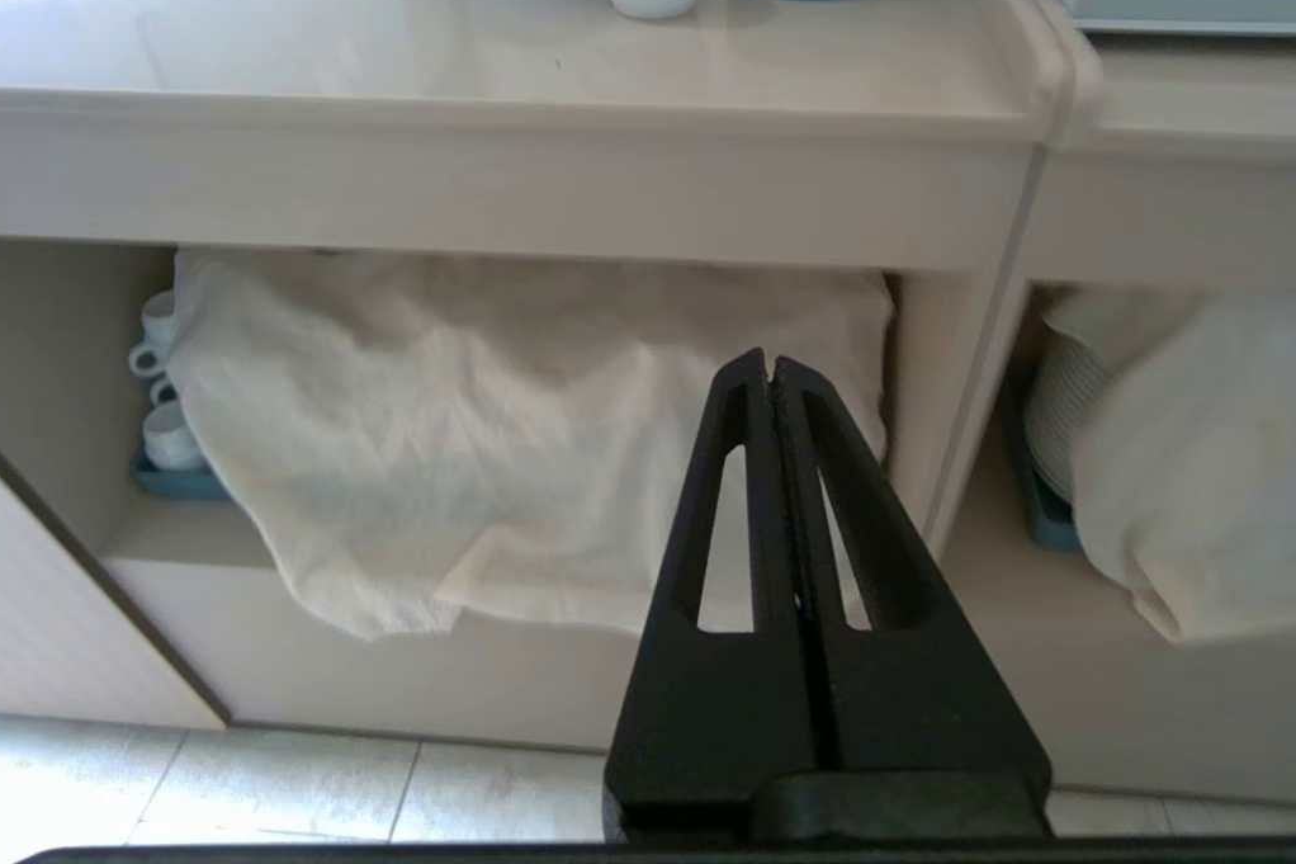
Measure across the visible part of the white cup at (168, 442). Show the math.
Physical size ≈ 6.9 cm
Endpoints: (153, 410), (182, 470)
Size in pixels = √((182 - 153)² + (470 - 410)²) = 67 px
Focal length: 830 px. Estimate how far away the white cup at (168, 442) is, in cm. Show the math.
Distance from the camera = focal length · physical size / size in pixels = 830 · 6.9 / 67 = 85.5 cm
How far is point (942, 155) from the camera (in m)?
0.46
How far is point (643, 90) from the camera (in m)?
0.47
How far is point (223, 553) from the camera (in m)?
0.85
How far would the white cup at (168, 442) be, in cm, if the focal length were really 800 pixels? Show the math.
Distance from the camera = focal length · physical size / size in pixels = 800 · 6.9 / 67 = 82.4 cm
